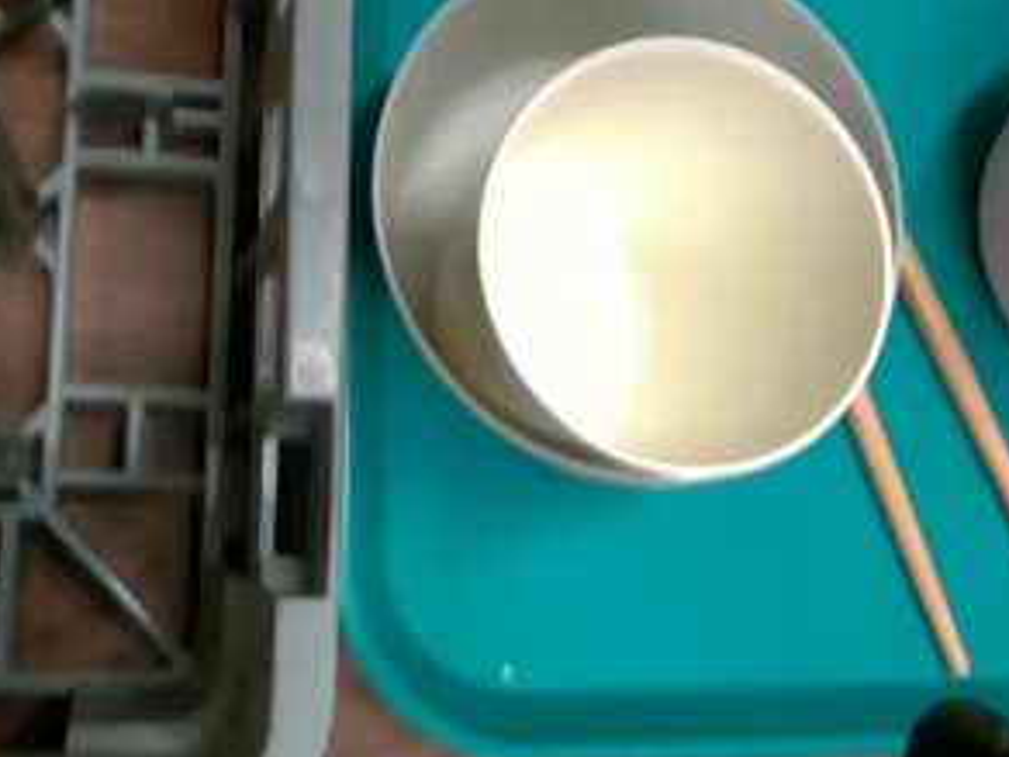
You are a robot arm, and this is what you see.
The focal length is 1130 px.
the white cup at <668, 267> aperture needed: 7.5 cm
